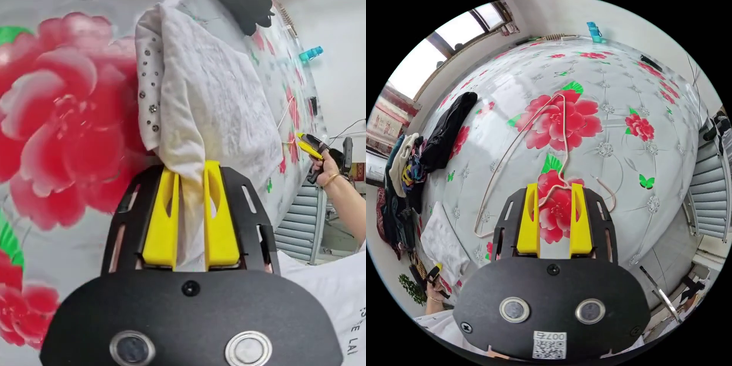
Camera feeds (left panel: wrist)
Prompt: For the log: distance between the surface at <220, 32> and the surface at <97, 249> (centimeters)?
Response: 38.1 cm

Prompt: Find the difference in distance from the camera, the surface at <119, 117> versus the surface at <163, 247>. Measure in centimeters.
Response: 6.2 cm

Prompt: Distance, the surface at <235, 261> to the surface at <65, 257> (centimeters)?
Response: 12.9 cm

Prompt: Is the surface at <97, 249> further away from the camera than the surface at <220, 32>?
Response: No

Prompt: camera to the surface at <230, 214> longer than camera to the surface at <65, 257>?
Response: No

Prompt: Please give distance of the surface at <163, 247> from the surface at <230, 214>. Measure in centimeters.
Response: 3.7 cm

Prompt: At what distance from the camera does the surface at <235, 261> appear (centimeters)?
Response: 6.5 cm

